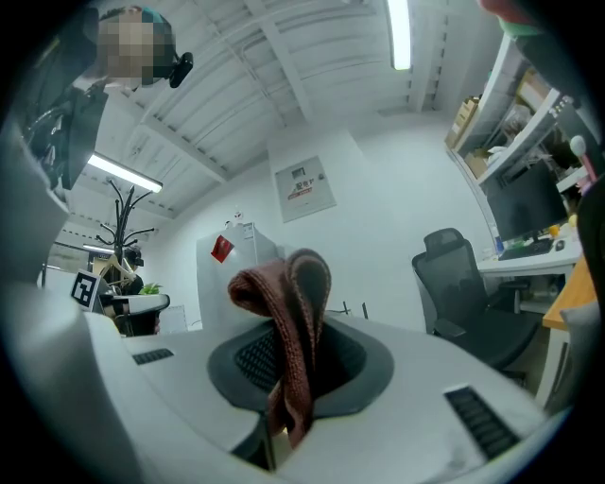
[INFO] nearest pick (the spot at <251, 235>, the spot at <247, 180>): the spot at <251, 235>
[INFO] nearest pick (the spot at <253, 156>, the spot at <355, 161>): the spot at <355, 161>
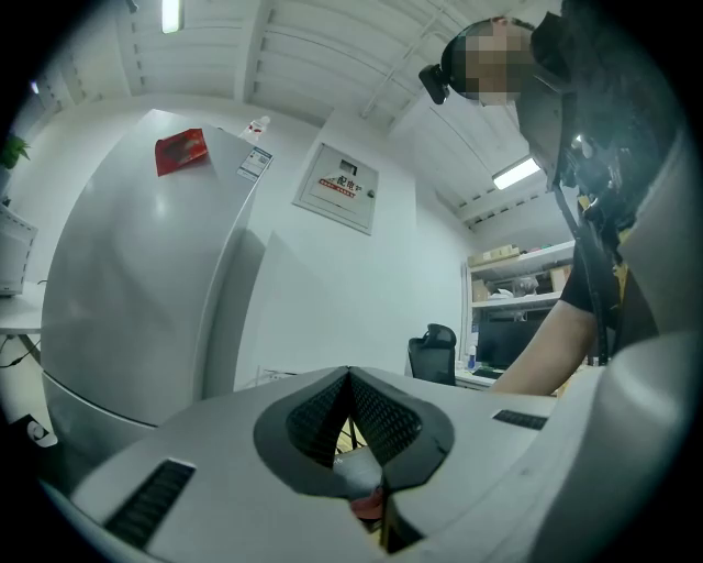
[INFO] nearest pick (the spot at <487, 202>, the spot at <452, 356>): the spot at <452, 356>
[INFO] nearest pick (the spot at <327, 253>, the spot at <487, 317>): the spot at <327, 253>
